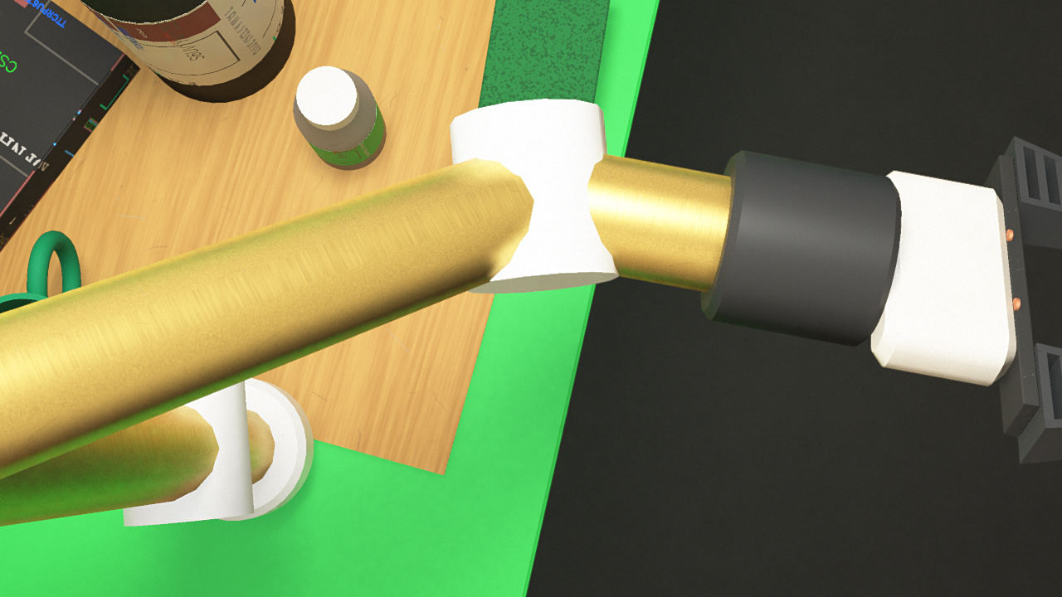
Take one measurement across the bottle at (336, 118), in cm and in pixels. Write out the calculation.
Actual size ≈ 4.1 cm
Endpoints: (303, 135), (374, 100)
Size in pixels = √((374 - 303)² + (135 - 100)²) = 79 px
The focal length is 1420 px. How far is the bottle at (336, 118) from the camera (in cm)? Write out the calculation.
Depth = focal length × actual size / size in pixels = 1420 × 4.1 / 79 = 73.7 cm
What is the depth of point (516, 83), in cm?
76.6
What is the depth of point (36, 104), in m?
0.77
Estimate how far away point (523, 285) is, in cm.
53.3
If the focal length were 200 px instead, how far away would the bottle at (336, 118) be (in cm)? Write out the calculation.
Depth = focal length × actual size / size in pixels = 200 × 4.1 / 79 = 10.4 cm
